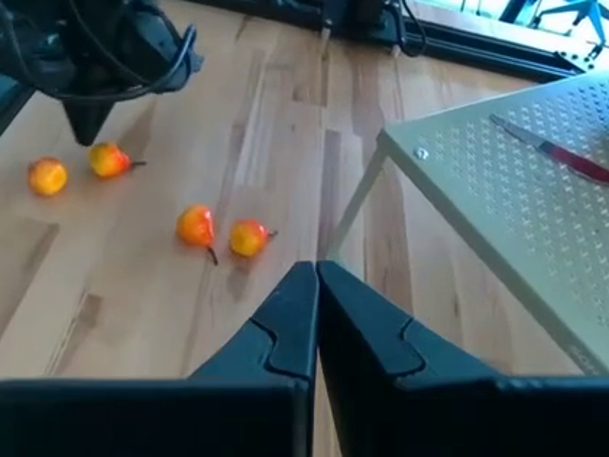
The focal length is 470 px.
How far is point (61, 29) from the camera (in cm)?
36.0
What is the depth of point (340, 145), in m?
0.53
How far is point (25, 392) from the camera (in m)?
0.03
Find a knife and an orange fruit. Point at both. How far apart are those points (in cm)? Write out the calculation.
Knife: pixel (590, 169), depth: about 32.3 cm
Orange fruit: pixel (47, 175), depth: about 39.7 cm
Offset across the image: about 41.5 cm
Depth offset = 39.7 - 32.3 = 7.4 cm
Total distance = sqrt(offset across the image^2 + depth offset^2) = sqrt(41.5^2 + 7.4^2) = 42.2 cm
